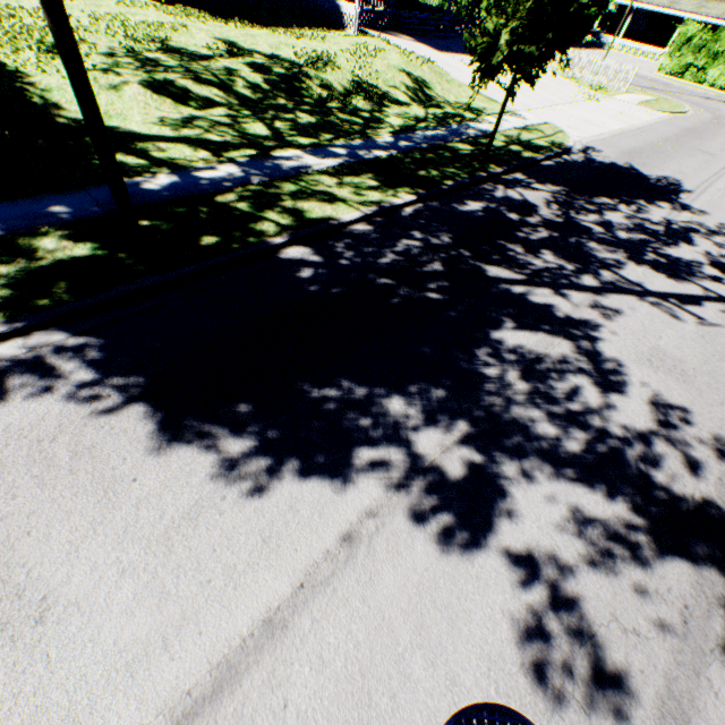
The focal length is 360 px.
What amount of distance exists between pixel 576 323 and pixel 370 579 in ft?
17.3

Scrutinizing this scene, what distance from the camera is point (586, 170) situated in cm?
1166

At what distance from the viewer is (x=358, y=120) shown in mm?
11648

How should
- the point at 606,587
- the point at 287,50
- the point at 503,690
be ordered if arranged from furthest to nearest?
the point at 287,50 → the point at 606,587 → the point at 503,690

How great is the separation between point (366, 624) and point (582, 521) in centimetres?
250

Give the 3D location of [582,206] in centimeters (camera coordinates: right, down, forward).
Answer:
(583, -412, 959)

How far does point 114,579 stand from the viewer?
2.97 meters

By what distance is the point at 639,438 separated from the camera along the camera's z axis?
15.4 ft

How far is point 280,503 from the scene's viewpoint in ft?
11.6

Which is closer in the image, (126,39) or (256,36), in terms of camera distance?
(126,39)

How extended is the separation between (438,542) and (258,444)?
2.08 m

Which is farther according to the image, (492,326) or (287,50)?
(287,50)

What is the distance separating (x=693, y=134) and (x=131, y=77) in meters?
23.7

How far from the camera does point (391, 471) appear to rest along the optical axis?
12.8 feet

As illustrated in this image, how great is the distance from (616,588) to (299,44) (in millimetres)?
19043

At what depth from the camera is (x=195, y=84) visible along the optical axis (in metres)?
10.3

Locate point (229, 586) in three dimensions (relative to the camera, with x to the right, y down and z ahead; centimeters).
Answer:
(-112, 188, 304)

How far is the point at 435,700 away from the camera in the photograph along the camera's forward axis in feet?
9.00

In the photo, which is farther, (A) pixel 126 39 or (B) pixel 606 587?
(A) pixel 126 39

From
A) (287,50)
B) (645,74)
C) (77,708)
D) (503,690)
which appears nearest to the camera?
(77,708)

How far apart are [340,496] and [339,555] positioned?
0.54 metres

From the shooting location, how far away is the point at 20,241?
5.38m

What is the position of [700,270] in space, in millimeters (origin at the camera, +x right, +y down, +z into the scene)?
(7543, -2059, 8086)
